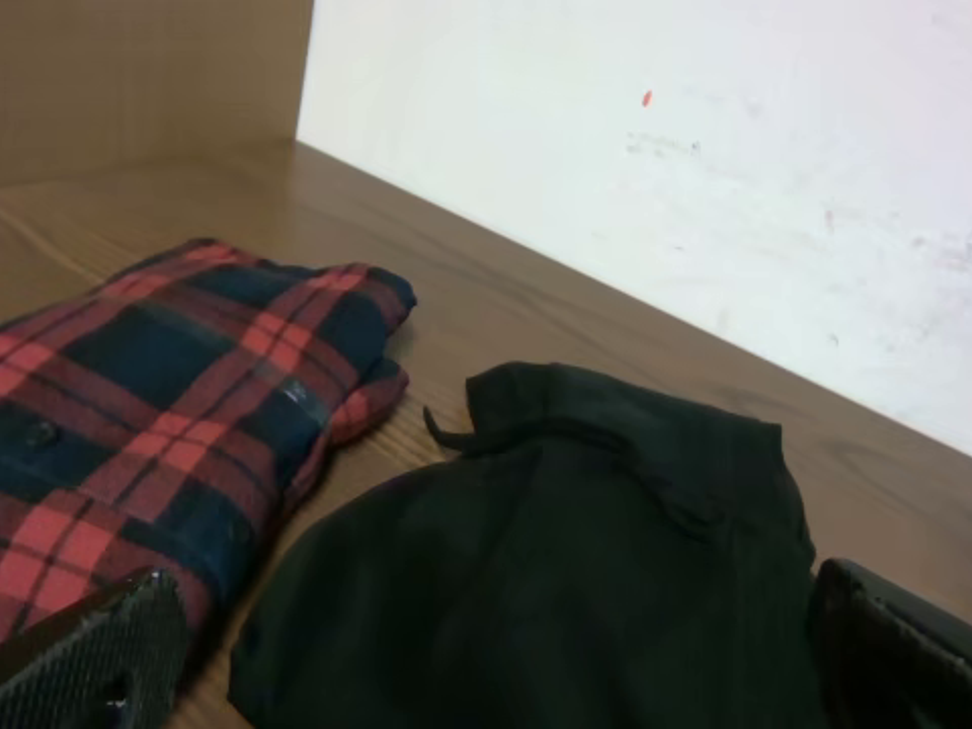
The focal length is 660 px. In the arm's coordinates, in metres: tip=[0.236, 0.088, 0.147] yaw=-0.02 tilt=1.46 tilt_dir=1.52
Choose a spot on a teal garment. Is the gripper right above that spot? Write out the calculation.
Teal garment: pixel (561, 584)
Where the gripper would land: below the image
Offset right in the image: about 0.067 m
Offset up in the image: about 0.104 m
Image right, in the arm's axes = (cos(yaw), sin(yaw)) = (cos(-0.02), sin(-0.02)) = (1.000, -0.020)
Image up, in the arm's axes = (-sin(yaw), cos(yaw)) = (0.020, 1.000)
Move = offset right * image right + offset up * image up = 0.067 * (1.000, -0.020) + 0.104 * (0.020, 1.000) = (0.069, 0.103) m
New position = tip + move = (0.236, 0.088) + (0.069, 0.103) = (0.305, 0.191) m
Distance to move = sqrt(0.069^2 + 0.103^2) = 0.124 m
Lined up (within 0.02 m)? 0.124 >= 0.02, so no
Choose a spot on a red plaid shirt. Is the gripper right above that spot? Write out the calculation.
Red plaid shirt: pixel (102, 448)
Where the gripper would land: below the image
Offset right in the image: about -0.110 m
Offset up in the image: about 0.121 m
Image right, in the arm's axes = (cos(yaw), sin(yaw)) = (cos(-0.02), sin(-0.02)) = (1.000, -0.020)
Image up, in the arm's axes = (-sin(yaw), cos(yaw)) = (0.020, 1.000)
Move = offset right * image right + offset up * image up = -0.110 * (1.000, -0.020) + 0.121 * (0.020, 1.000) = (-0.108, 0.123) m
New position = tip + move = (0.236, 0.088) + (-0.108, 0.123) = (0.128, 0.211) m
Distance to move = sqrt((-0.108)^2 + 0.123^2) = 0.164 m
Lined up (within 0.02 m)? 0.164 >= 0.02, so no
